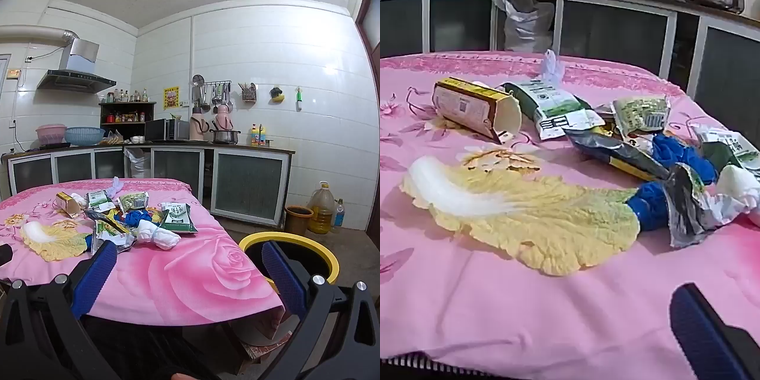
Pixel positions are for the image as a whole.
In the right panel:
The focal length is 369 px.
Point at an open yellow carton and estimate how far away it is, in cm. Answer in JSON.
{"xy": [475, 108], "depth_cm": 41.6}
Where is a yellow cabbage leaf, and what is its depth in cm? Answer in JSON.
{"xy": [523, 213], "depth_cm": 28.9}
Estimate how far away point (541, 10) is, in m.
1.794
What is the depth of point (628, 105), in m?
0.440
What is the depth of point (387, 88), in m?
0.587
